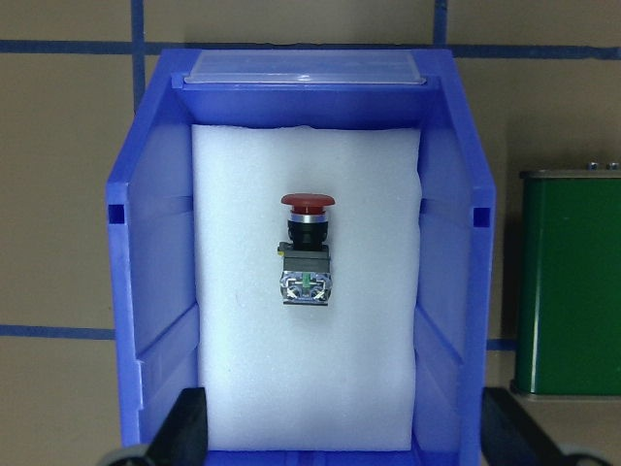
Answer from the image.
Need to know: does aligning with the red-capped button require a leftward move of the jaws?
Answer: yep
How far is the red-capped button in front of your fingers, counting only the direction they point? A rough figure will do. Tell me briefly.
Answer: Around 6 inches forward.
